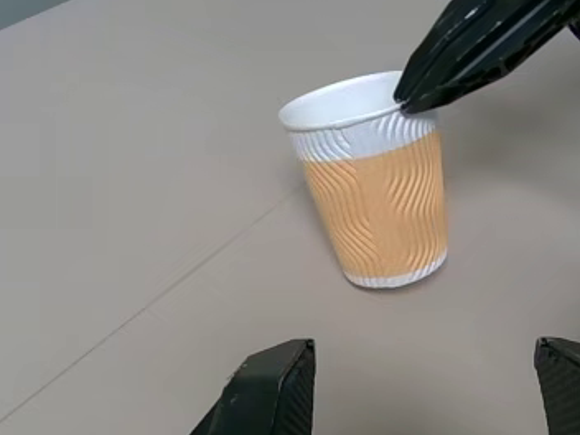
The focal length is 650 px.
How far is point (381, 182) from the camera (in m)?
0.285
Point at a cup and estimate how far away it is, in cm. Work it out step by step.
Location: (379, 193)
Edges: (341, 81), (421, 280)
Span in pixels = √((421 − 341)² + (280 − 81)²) = 214 px
Physical span ≈ 10.1 cm
Distance from the camera = focal length × physical span / span in pixels = 650 × 10.1 / 214 = 30.7 cm
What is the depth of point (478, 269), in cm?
33.4
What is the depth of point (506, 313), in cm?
31.4
